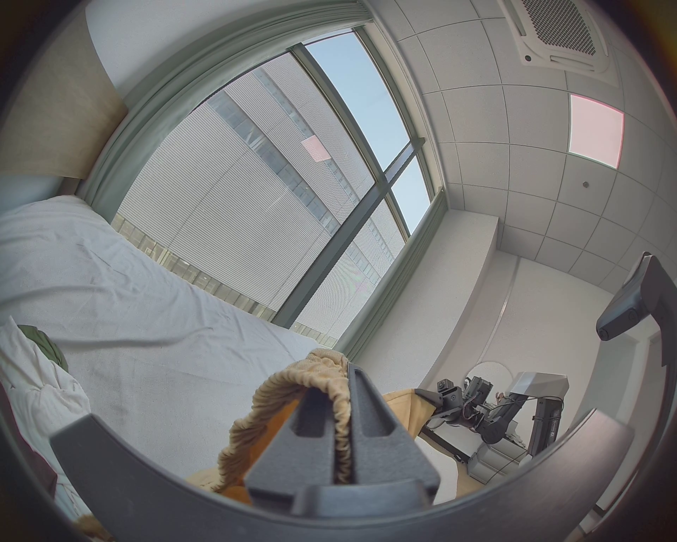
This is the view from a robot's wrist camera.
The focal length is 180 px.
the surface at 363,296 distance from viewpoint	202.2 cm
viewer distance to the surface at 239,159	93.9 cm
nearer to lens (the surface at 421,221 / the surface at 199,232)	The surface at 199,232
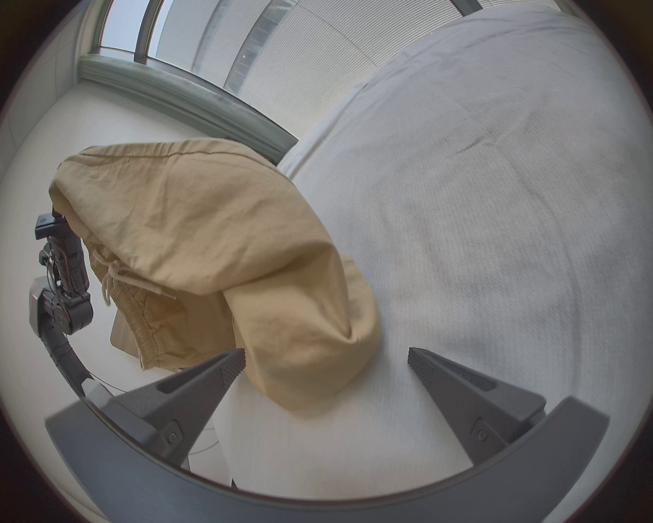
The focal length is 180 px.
the surface at 459,221 distance from viewpoint	9.4 cm
viewer distance to the surface at 288,271	9.1 cm
nearer to lens (the surface at 263,363 / the surface at 412,270)	The surface at 263,363
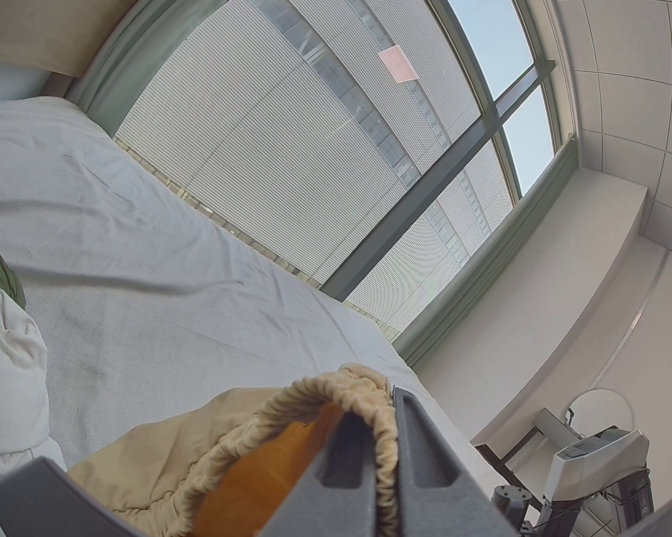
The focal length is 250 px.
the surface at 378,287 distance from viewpoint	162.9 cm
viewer distance to the surface at 197,106	88.5 cm
nearer to lens (the surface at 218,379 / the surface at 538,434)	The surface at 218,379
